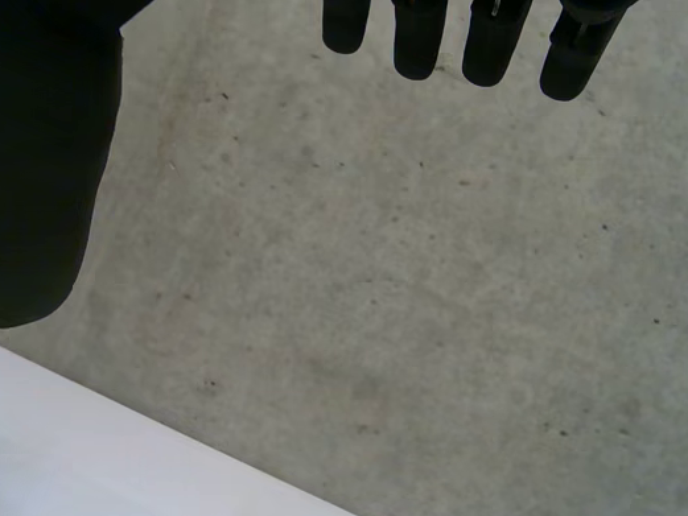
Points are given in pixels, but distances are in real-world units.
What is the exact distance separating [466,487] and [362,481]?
13.3 cm

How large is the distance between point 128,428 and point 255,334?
19.1cm

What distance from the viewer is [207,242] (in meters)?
0.67

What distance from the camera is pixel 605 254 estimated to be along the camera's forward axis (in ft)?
2.15

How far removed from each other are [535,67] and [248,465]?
0.62 meters

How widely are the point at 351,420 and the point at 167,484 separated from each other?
23.7 cm

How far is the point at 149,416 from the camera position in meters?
0.68

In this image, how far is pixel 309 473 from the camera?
67.3cm

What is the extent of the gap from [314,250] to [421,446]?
0.29 m

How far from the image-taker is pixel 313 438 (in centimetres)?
67.2

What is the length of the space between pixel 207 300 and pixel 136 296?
0.10 meters

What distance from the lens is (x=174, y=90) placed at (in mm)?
663

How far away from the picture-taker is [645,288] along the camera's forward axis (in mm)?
655

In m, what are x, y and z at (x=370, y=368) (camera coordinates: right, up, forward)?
(0.033, -0.142, 0.667)

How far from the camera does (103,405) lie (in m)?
0.65

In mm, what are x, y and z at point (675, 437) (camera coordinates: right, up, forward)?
(412, -224, 659)

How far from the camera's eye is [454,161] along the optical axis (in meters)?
0.66

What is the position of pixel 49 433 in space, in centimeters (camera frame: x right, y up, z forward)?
(-31.4, -18.7, 53.7)
